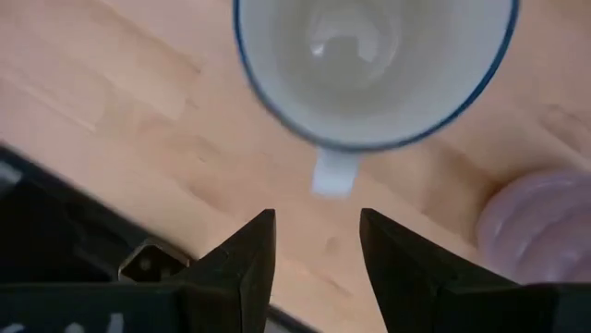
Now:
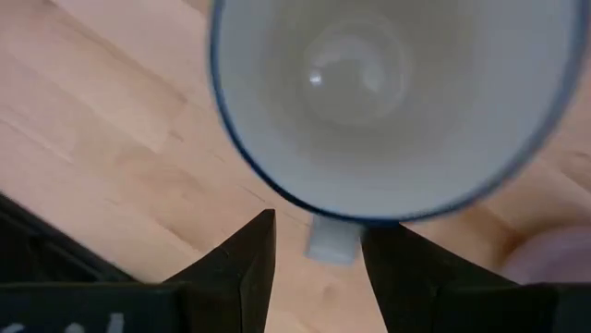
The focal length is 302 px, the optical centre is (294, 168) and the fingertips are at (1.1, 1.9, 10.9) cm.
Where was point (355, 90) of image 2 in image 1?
[352, 60]
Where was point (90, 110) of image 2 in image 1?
[112, 84]
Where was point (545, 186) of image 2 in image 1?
[524, 137]
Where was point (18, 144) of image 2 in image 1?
[48, 118]
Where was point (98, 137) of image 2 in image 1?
[121, 108]
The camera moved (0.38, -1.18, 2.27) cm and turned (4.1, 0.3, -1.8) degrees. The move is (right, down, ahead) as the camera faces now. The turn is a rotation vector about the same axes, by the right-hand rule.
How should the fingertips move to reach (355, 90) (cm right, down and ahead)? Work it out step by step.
Same point in image 1: (352, 60)
Lens distortion: small
Without the rotation = (352, 60) rotated by (-4.1, -0.3, 1.8) degrees = (352, 86)
Parallax in y = 86 - 90 = -4 px, too small to triangulate
Estimated depth: about 16.6 cm
Right of the camera = (x - centre x) * depth / focal length = (355 - 294) * 16.6 / 302 = 3.4 cm
Down from the camera = (y - centre y) * depth / focal length = (90 - 168) * 16.6 / 302 = -4.3 cm
Offset = (right, down, depth) - fingertips = (3.4, -4.3, 16.6) - (1.1, 1.9, 10.9) = (2.3, -6.2, 5.7) cm
Between the fingers? no
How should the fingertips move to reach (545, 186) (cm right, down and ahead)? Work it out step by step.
Same point in image 1: (524, 137)
Lens distortion: small
Without the rotation = (524, 137) rotated by (-4.1, -0.3, 1.8) degrees = (521, 166)
Parallax in x = 521 - 545 = -24 px
Pixels from centre = 521 - 294 = 227 px
Depth = (focal length * move right - pixels from centre * move ahead) / parallax = (302 * 0.38 - 227 * 2.27) / (-24) = (114.76 - 515.29) / (-24) = -400.53 / (-24) = 16.7 cm
Right of the camera: about 14.1 cm
Down from the camera: about 1.0 cm
Offset = (right, down, depth) - fingertips = (14.1, 1.0, 16.7) - (1.1, 1.9, 10.9) = (13.0, -0.9, 5.8) cm
Between the fingers? no
